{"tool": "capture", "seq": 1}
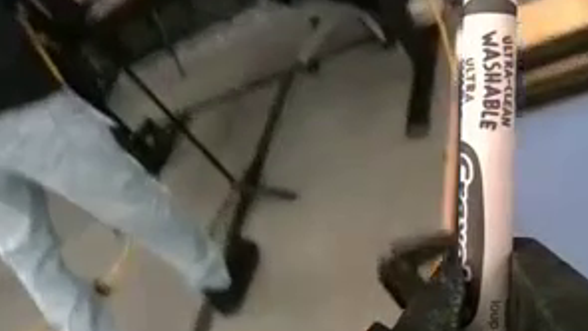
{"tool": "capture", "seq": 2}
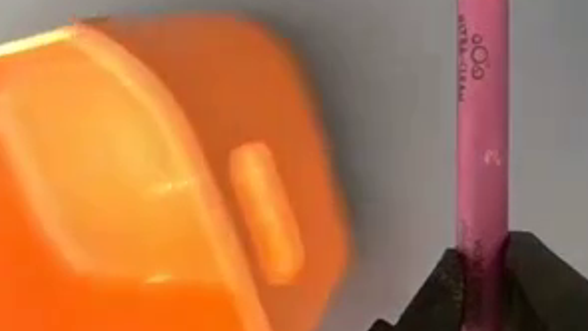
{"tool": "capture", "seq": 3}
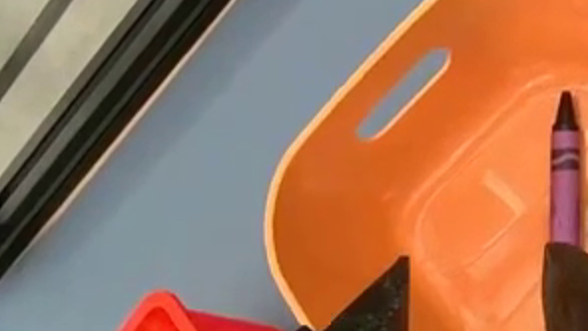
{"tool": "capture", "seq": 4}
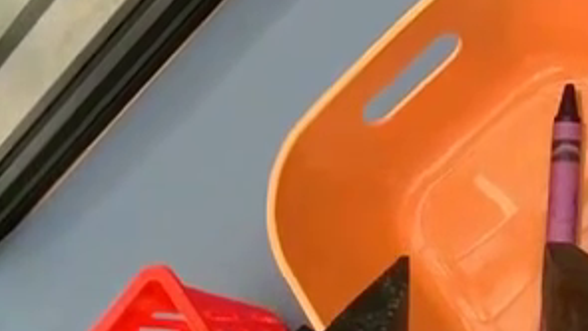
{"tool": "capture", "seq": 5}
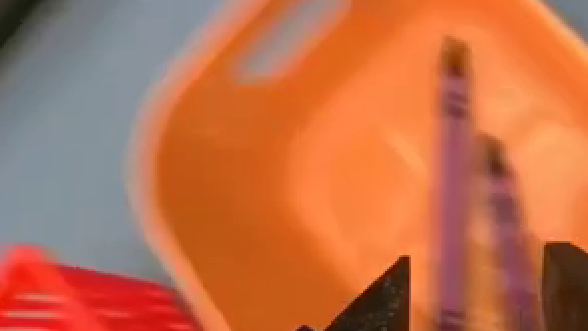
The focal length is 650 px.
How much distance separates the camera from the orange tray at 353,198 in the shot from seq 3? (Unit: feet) 0.6 ft or so.
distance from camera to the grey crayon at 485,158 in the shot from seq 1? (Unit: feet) I'd estimate 0.3 ft.
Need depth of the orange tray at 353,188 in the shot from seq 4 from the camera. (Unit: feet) The depth is 0.6 ft.
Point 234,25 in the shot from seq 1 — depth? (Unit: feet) Roughly 12.6 ft from the viewpoint.
